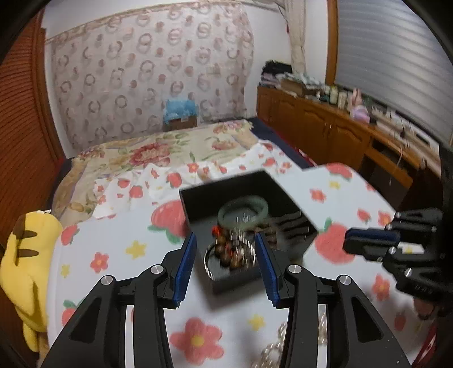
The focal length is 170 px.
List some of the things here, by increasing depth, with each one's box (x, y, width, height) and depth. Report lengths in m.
- black open box: [180, 170, 137, 124], 0.241 m
- green jade bangle: [218, 196, 50, 34], 0.252 m
- pink figurine: [348, 89, 22, 34], 0.958 m
- wooden cabinet: [327, 119, 44, 52], 1.062 m
- cardboard box: [281, 78, 39, 19], 1.326 m
- cardboard box: [164, 115, 33, 16], 1.683 m
- blue plastic bag: [163, 99, 35, 25], 1.696 m

